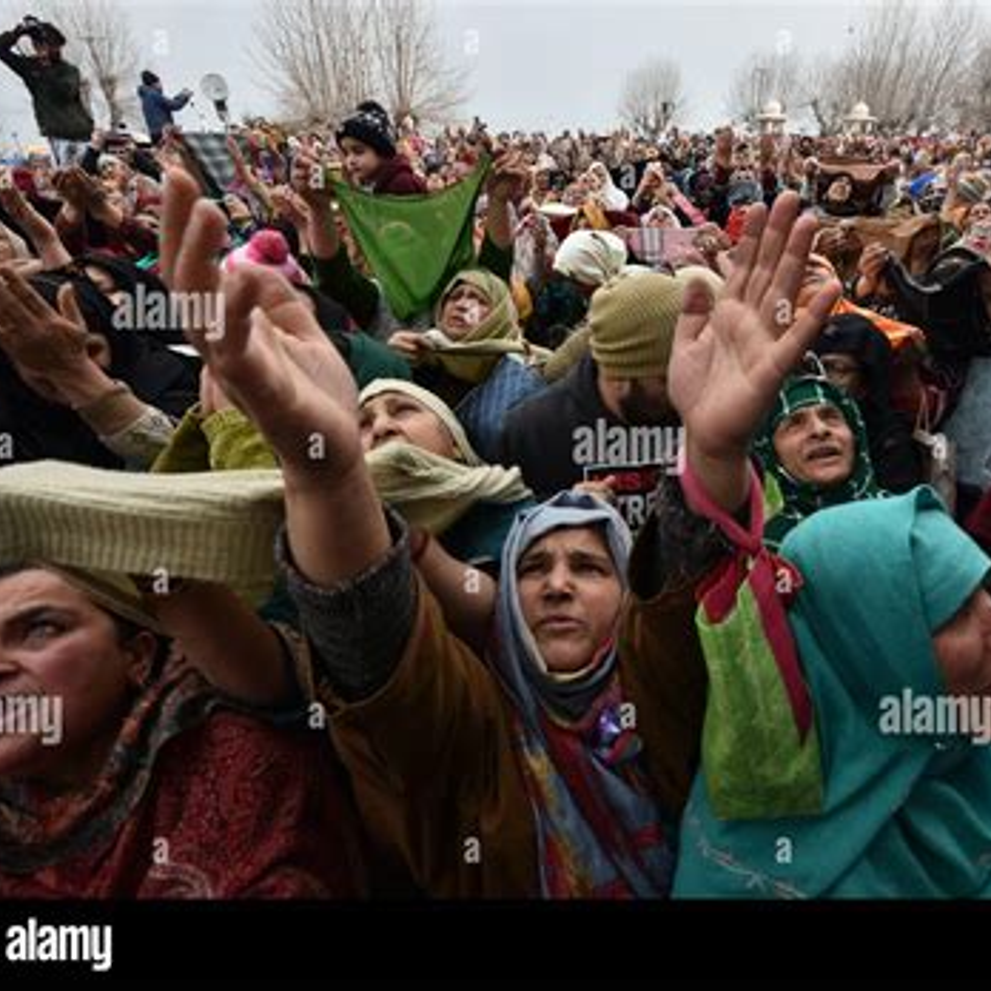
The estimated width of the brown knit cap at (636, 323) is 0.2 m.
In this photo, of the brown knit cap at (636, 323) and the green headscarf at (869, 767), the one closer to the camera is the green headscarf.
